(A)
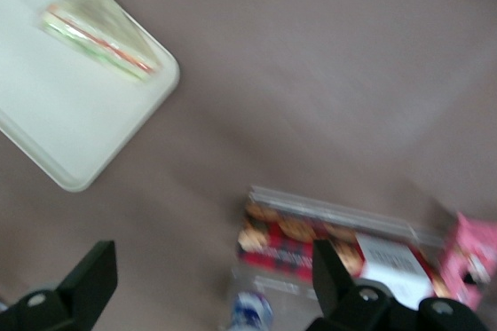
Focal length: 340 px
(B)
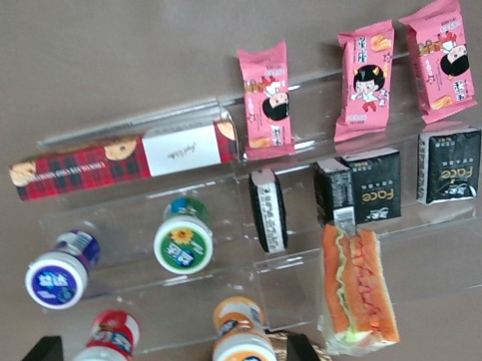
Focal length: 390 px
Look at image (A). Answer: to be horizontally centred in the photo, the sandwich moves right.
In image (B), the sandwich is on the right.
